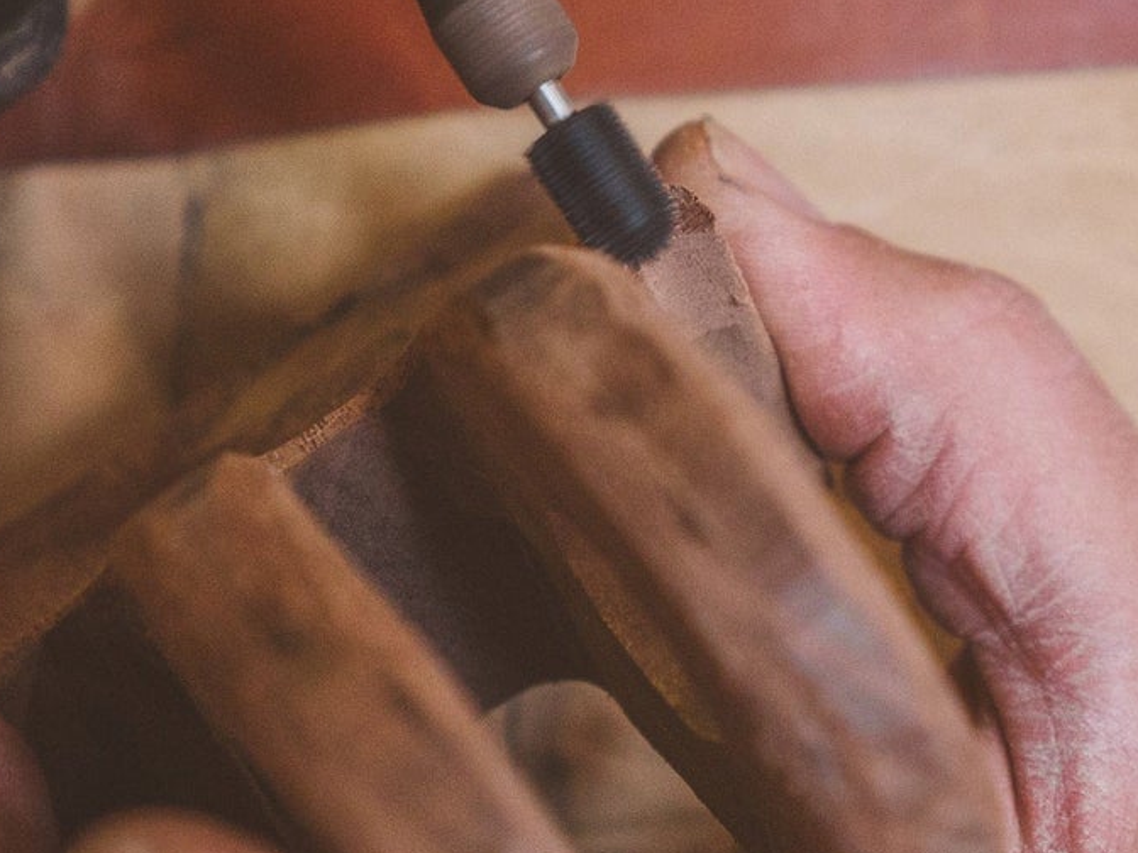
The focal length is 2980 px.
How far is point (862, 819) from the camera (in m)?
0.22
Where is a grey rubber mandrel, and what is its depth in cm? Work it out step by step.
Position in the image: (605, 185)
Endpoints: (559, 124), (654, 256)
Apparent span = sqrt((654 - 559)**2 + (256 - 124)**2) = 163 px
Physical span ~ 1.5 cm
Distance = focal length * physical span / apparent span = 2980 * 1.5 / 163 = 27.4 cm
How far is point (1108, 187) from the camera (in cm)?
34.6
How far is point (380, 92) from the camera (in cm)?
34.0
